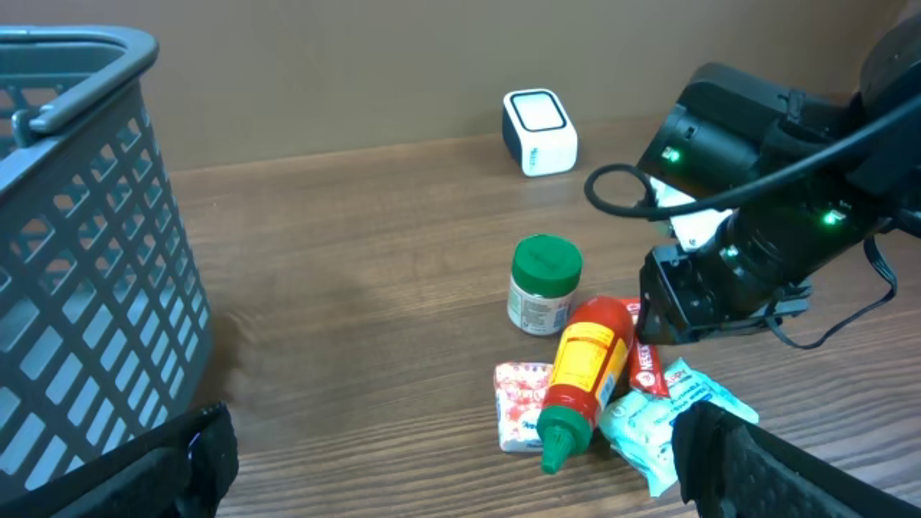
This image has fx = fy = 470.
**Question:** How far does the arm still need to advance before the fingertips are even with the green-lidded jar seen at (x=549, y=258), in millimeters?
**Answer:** 331

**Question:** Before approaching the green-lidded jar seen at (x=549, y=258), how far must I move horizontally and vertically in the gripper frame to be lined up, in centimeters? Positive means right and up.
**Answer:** 8.2, -12.2

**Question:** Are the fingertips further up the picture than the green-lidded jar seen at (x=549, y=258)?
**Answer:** no

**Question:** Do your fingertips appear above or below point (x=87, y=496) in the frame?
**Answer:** above

